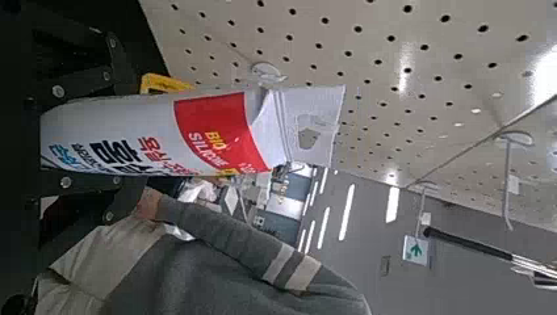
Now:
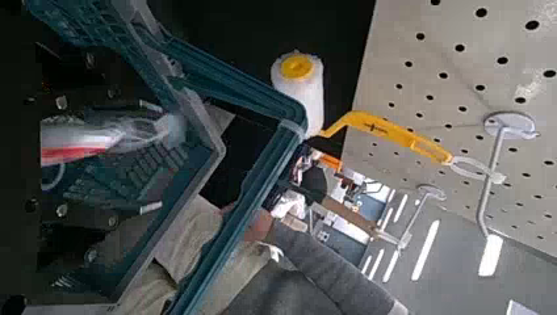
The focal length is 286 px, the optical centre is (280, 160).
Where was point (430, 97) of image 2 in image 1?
[213, 58]
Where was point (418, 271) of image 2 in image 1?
[343, 231]
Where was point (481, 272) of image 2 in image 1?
[387, 219]
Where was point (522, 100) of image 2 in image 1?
[260, 52]
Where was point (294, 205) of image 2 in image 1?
[202, 189]
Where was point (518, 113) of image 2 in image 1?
[266, 62]
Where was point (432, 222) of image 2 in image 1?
[349, 187]
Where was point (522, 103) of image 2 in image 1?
[261, 54]
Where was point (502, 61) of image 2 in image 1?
[233, 23]
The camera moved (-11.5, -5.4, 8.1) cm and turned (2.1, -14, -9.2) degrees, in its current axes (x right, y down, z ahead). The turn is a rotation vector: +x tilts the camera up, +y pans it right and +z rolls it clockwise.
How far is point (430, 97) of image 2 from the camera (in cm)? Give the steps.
Same point in image 1: (213, 58)
Lens distortion: small
With the camera's turn undone = (213, 58) rotated by (-2.1, 14, 9.2) degrees = (300, 68)
Parallax in x = 300 − 430 = -130 px
Pixels from centre = 300 − 280 = 20 px
Depth = (focal length × move right − pixels from centre × move ahead) / parallax = (286 × (-11.5) − 20 × 8.1) / (-130) = (-3289 − 162) / (-130) = -3451 / (-130) = 26.5 cm
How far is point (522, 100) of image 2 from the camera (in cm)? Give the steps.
Same point in image 1: (260, 52)
Lens distortion: small
With the camera's turn undone = (260, 52) rotated by (-2.1, 14, 9.2) degrees = (347, 66)
Parallax in x = 347 − 522 = -175 px
Pixels from centre = 347 − 280 = 67 px
Depth = (focal length × move right − pixels from centre × move ahead) / parallax = (286 × (-11.5) − 67 × 8.1) / (-175) = (-3289 − 542.7) / (-175) = -3831.7 / (-175) = 21.9 cm
